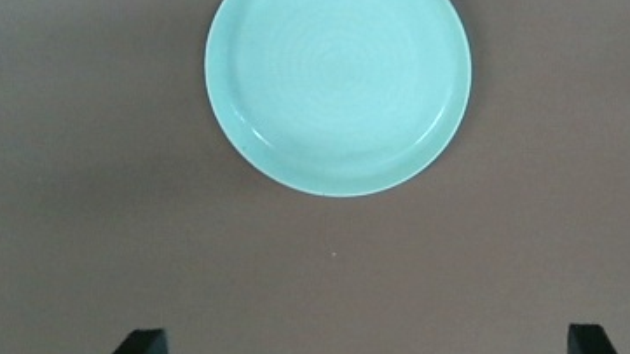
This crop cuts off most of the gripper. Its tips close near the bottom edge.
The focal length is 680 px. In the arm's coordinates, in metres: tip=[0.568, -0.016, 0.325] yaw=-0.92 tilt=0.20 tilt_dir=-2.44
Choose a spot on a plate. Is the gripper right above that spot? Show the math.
Plate: pixel (335, 67)
Where the gripper would land: (393, 42)
Gap right in the picture ≈ -0.042 m
Gap up in the picture ≈ -0.017 m
Picture right, in the arm's axes = (cos(yaw), sin(yaw)) = (cos(-0.92), sin(-0.92)) = (0.606, -0.796)
Picture up, in the arm's axes = (-sin(yaw), cos(yaw)) = (0.796, 0.606)
Move = gap right × picture right + gap up × picture up = -0.042 × (0.606, -0.796) + (-0.017) × (0.796, 0.606) = (-0.039, 0.023) m
New position = tip + move = (0.568, -0.016) + (-0.039, 0.023) = (0.529, 0.007) m
Length of the move = √((-0.039)² + 0.023²) = 0.045 m
Lined up (within 0.02 m)? 0.045 ≥ 0.02, so no
